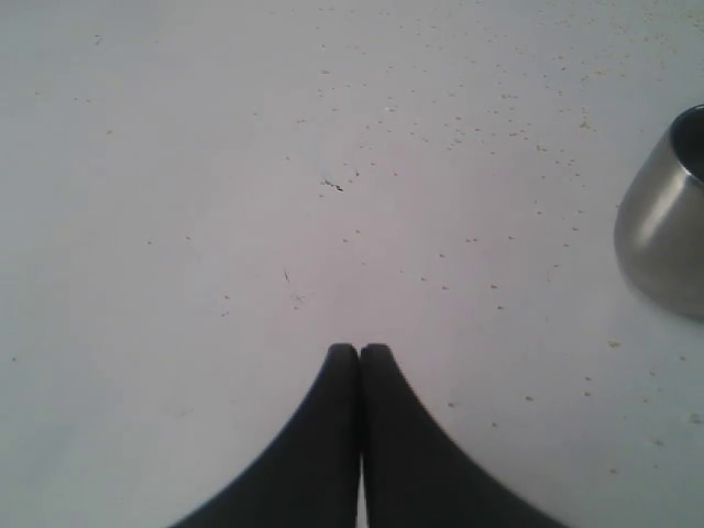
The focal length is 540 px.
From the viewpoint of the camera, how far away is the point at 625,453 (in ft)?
0.70

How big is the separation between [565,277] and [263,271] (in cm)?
15.2

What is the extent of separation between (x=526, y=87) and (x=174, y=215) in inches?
9.81

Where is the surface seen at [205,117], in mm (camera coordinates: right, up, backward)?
(-98, 82, -366)

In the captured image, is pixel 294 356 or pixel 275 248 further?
pixel 275 248

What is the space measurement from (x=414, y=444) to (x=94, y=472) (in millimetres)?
187

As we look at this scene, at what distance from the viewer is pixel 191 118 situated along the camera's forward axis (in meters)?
0.36

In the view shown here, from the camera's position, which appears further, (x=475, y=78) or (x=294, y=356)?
(x=475, y=78)

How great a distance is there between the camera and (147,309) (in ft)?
0.87

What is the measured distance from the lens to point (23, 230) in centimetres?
30.1

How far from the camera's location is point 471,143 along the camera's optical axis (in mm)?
339

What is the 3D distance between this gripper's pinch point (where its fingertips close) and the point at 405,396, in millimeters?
29

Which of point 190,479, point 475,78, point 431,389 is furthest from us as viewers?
point 475,78

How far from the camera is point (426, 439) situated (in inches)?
3.11

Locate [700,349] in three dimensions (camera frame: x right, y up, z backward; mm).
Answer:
(156, -49, -243)

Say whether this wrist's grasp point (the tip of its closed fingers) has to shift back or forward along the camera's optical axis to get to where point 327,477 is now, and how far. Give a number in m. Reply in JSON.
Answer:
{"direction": "back", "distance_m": 0.050}

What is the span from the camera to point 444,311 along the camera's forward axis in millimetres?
259

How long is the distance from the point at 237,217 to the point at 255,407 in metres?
0.11

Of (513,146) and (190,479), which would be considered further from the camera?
(513,146)

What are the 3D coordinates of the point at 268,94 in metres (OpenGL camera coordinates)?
(-0.057, 0.102, -0.382)

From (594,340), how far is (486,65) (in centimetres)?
22.8

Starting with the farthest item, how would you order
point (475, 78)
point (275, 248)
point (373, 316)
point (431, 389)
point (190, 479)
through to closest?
point (475, 78) > point (275, 248) > point (373, 316) > point (431, 389) > point (190, 479)

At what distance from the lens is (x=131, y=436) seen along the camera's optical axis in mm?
224

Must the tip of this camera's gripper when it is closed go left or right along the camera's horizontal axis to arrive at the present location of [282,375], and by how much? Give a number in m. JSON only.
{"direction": "left", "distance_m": 0.032}

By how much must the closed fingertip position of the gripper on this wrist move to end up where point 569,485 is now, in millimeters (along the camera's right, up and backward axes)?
(81, -61, -87)

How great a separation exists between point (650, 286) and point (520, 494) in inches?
4.36

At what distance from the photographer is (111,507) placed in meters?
0.21
